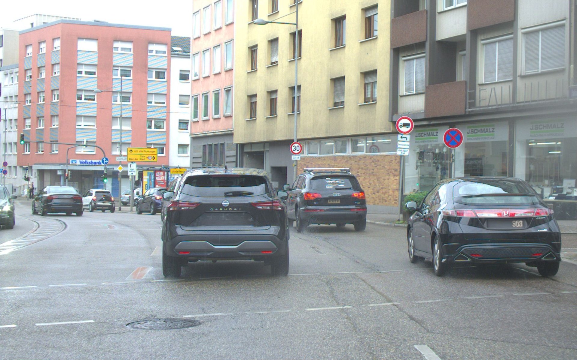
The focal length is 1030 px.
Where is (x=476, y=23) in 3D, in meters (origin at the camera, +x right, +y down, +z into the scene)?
(6.80, -5.45, 36.88)

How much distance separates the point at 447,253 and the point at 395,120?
1110 inches

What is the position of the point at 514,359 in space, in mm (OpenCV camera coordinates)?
(1833, 1467, 8270)

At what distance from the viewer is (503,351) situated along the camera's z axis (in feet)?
28.6

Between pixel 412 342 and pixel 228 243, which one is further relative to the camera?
pixel 228 243

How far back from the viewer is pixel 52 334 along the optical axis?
9652 millimetres

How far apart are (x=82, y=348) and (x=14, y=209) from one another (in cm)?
2433

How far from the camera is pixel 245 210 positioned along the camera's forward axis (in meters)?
13.9

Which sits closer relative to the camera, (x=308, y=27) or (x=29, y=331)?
(x=29, y=331)

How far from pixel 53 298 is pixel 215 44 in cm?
5611

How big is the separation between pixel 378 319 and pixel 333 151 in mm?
44179

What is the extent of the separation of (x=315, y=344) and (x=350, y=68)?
38.1 metres

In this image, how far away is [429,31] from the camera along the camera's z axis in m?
39.4

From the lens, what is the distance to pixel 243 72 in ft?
203

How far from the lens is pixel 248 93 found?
60131 mm

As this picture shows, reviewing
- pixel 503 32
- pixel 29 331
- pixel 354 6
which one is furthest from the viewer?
pixel 354 6

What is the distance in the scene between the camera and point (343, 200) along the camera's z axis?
27.9 meters

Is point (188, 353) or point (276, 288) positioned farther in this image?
point (276, 288)

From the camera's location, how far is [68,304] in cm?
1196

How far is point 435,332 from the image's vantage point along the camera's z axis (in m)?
9.76

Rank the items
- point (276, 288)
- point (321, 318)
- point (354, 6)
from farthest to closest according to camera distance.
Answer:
point (354, 6) → point (276, 288) → point (321, 318)

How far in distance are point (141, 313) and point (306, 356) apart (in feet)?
10.2

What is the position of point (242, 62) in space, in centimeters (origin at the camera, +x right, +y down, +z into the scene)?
(-265, -683, 6209)
